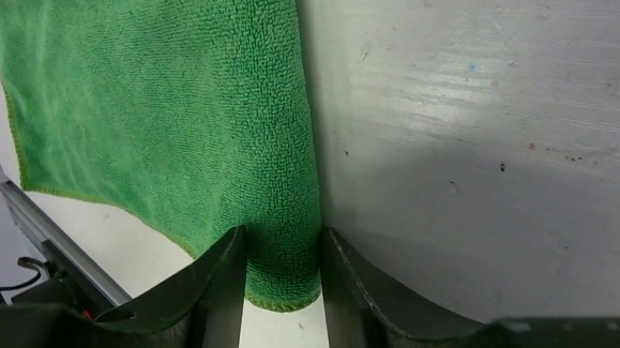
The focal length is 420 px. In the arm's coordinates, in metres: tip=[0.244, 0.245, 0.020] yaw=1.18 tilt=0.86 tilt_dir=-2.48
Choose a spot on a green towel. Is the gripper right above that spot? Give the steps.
Green towel: pixel (144, 38)
Where the gripper would land: (283, 237)
Gap right in the image ≈ -0.078 m
Gap up in the image ≈ 0.060 m
Image right, in the arm's axes = (cos(yaw), sin(yaw)) = (cos(1.18), sin(1.18)) = (0.381, 0.925)
Image up, in the arm's axes = (-sin(yaw), cos(yaw)) = (-0.925, 0.381)
Move = gap right * image right + gap up * image up = -0.078 * (0.381, 0.925) + 0.060 * (-0.925, 0.381) = (-0.085, -0.049) m
Goal = tip + move = (0.244, 0.245) + (-0.085, -0.049) = (0.159, 0.196) m
Length of the move = sqrt((-0.085)^2 + (-0.049)^2) = 0.098 m
Lined up (within 0.02 m)? 0.098 >= 0.02, so no
